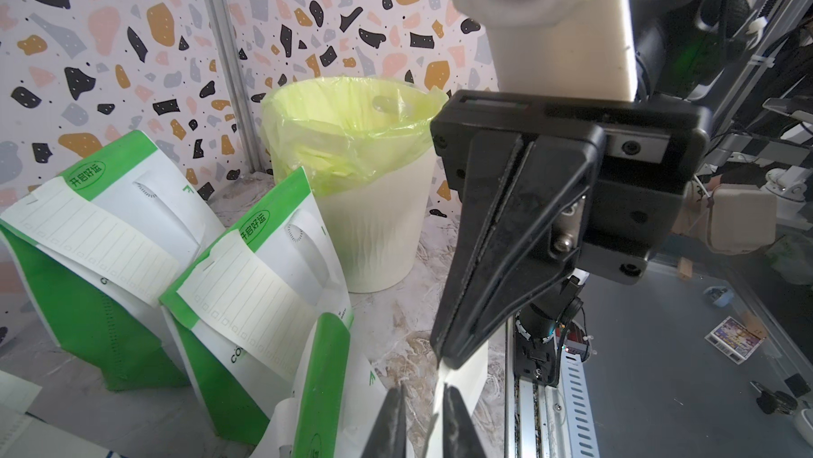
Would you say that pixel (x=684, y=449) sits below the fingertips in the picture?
Yes.
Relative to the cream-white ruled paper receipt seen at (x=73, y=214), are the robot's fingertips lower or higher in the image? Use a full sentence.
The robot's fingertips are lower in the image.
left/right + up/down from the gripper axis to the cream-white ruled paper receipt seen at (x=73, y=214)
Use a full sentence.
Aligning the claw with the cream-white ruled paper receipt seen at (x=73, y=214) in the end effector's frame takes 0.356 m left and 0.035 m down.
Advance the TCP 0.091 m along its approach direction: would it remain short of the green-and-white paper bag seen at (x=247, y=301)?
yes
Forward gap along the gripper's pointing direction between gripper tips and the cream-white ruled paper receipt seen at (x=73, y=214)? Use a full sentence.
The cream-white ruled paper receipt seen at (x=73, y=214) lies ahead of the gripper tips, along the gripper axis, by 0.217 m.
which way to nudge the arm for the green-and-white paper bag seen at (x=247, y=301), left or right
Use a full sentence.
To center on the green-and-white paper bag seen at (x=247, y=301), the arm must translate left.
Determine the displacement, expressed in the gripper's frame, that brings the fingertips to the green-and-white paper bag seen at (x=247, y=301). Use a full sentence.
In the end effector's own frame, reaching the green-and-white paper bag seen at (x=247, y=301) takes a move of 0.159 m left, 0.085 m down and 0.151 m forward.
